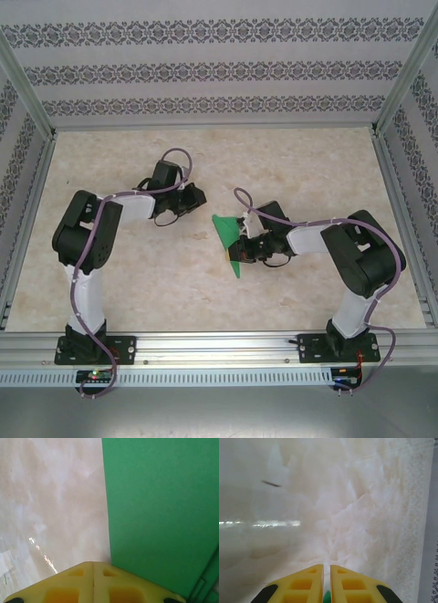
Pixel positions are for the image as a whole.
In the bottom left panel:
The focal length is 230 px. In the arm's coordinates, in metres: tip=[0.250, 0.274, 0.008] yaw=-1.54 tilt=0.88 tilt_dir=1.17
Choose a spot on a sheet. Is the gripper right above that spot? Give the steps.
Sheet: at (174, 463)
Where the gripper would land: (99, 571)
Gap right in the picture: about 0.033 m
Gap up in the picture: about 0.046 m
Picture right, in the arm's axes = (cos(yaw), sin(yaw)) = (cos(-1.54), sin(-1.54)) = (0.031, -1.000)
Picture up, in the arm's axes = (-sin(yaw), cos(yaw)) = (1.000, 0.031)
Move = gap right * picture right + gap up * picture up = 0.033 * (0.031, -1.000) + 0.046 * (1.000, 0.031) = (0.047, -0.032) m
New position = tip + move = (0.250, 0.274) + (0.047, -0.032) = (0.297, 0.242) m
Distance to move = sqrt(0.047^2 + (-0.032)^2) = 0.057 m
Lined up (within 0.02 m)? 0.057 >= 0.02, so no
